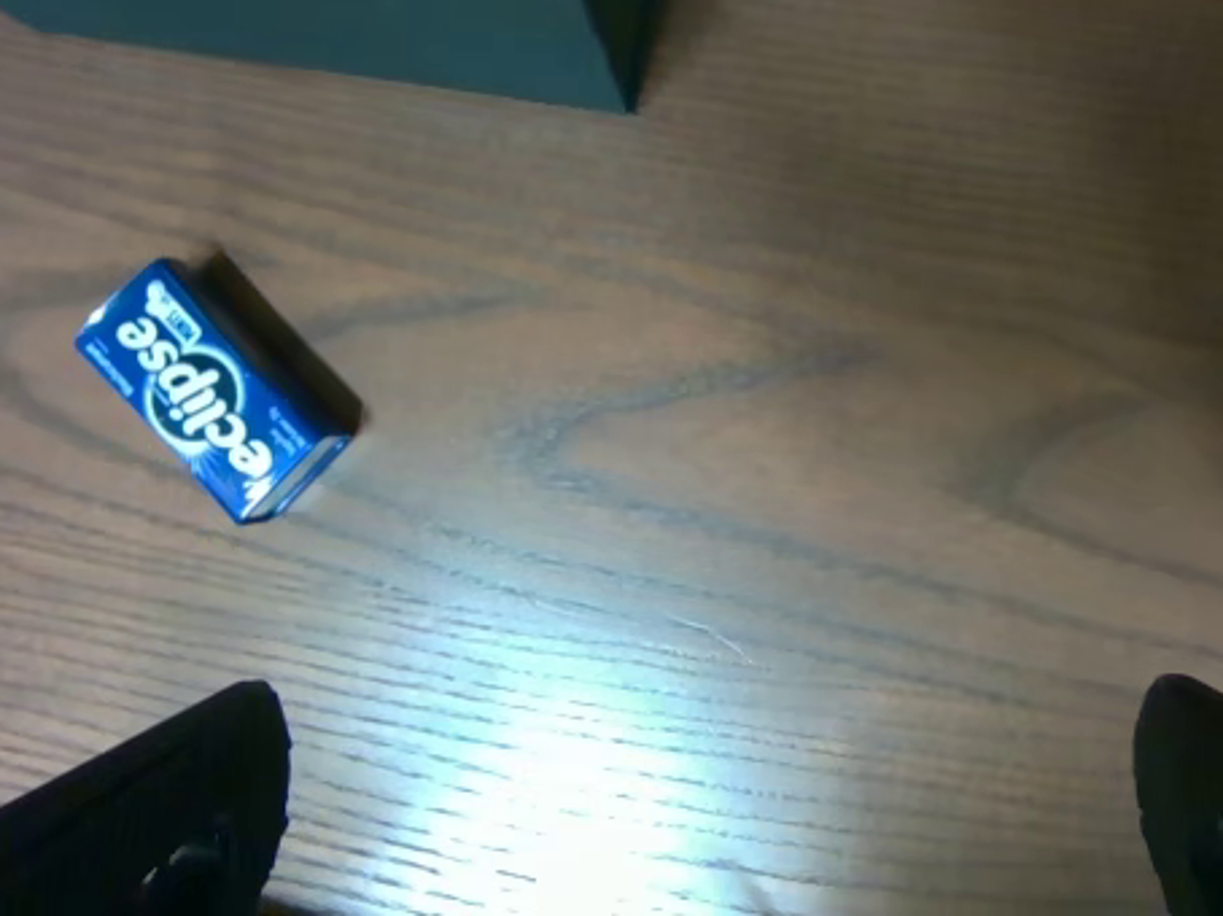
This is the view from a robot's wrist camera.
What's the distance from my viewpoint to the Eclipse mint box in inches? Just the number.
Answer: 9.9
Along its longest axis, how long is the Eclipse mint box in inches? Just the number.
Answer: 3.1
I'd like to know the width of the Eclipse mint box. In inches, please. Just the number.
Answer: 1.5
